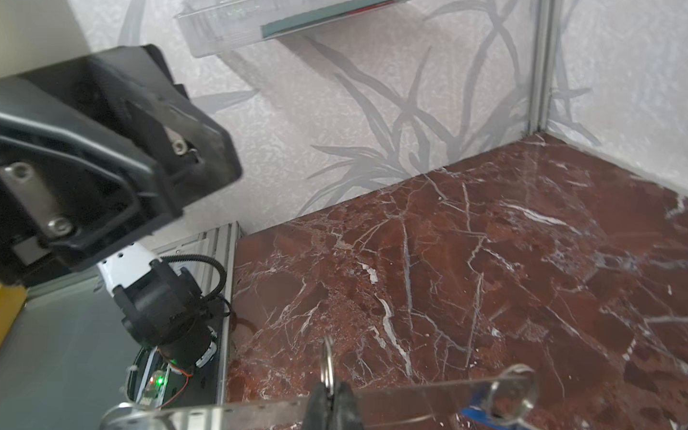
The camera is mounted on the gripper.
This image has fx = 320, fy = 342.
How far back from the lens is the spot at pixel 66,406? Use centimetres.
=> It's 44.9 cm away.
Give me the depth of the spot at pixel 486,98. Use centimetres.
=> 73.6 cm or so.
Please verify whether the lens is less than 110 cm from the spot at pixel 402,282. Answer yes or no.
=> Yes.
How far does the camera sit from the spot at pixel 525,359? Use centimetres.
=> Roughly 37.3 cm from the viewpoint.
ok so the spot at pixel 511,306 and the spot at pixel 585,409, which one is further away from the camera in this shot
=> the spot at pixel 511,306
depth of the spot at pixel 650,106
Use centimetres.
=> It's about 55.1 cm away.
